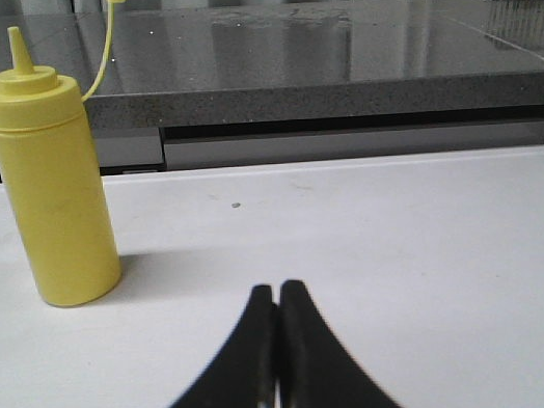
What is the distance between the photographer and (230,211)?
0.514m

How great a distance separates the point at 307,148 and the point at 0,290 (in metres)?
0.349

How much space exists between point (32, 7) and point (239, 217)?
859 mm

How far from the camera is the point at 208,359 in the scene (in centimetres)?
34.9

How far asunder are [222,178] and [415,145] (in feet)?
0.777

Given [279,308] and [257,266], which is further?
[257,266]

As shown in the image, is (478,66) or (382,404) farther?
(478,66)

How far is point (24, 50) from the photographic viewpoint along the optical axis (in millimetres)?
327

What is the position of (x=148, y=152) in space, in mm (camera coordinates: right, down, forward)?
(-144, -61, 598)

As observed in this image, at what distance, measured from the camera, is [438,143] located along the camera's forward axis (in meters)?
0.616

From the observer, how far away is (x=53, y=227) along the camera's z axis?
359 millimetres

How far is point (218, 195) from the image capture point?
0.542 metres

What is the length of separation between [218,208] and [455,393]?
0.286m

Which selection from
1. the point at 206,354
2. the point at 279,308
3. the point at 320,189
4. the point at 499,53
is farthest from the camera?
the point at 499,53

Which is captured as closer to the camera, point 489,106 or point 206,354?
point 206,354

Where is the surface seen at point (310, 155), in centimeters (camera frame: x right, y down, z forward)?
(4.7, -5.9, 61.3)

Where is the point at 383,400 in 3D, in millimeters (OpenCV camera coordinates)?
(15, 27, 72)

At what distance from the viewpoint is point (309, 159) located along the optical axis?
61.5cm

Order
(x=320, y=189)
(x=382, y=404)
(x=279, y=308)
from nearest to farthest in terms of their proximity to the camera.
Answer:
(x=382, y=404) → (x=279, y=308) → (x=320, y=189)

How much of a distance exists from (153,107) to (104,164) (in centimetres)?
10.4

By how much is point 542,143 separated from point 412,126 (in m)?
0.163

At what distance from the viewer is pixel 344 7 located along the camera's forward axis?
0.966 m

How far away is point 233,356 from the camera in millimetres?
83
